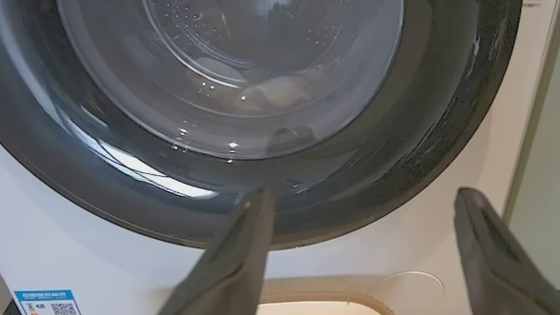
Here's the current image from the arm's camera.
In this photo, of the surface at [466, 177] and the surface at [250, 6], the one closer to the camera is the surface at [250, 6].
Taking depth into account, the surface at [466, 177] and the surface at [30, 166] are 17.1 inches apart.
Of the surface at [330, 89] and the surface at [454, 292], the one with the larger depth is the surface at [454, 292].
